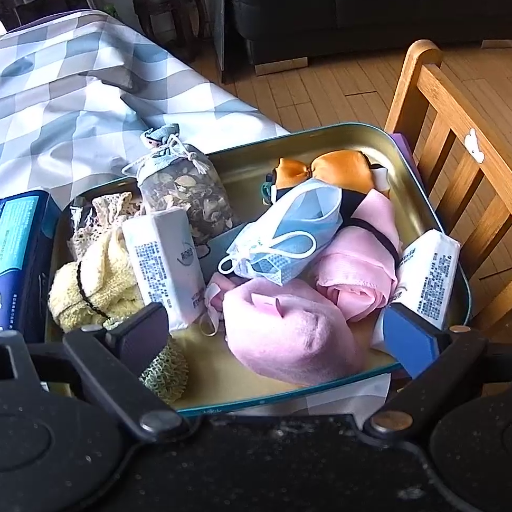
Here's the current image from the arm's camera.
Prompt: If the sachet located at <185, 187> and the blue mask were accidentally swapped, on which side of the blue mask would the sachet located at <185, 187> then be, right or left?
Response: right

Prompt: Which would a vertical shutter slit moving right-to-left across the frame expose last, the blue mask or the sachet located at <185, 187>?
Response: the sachet

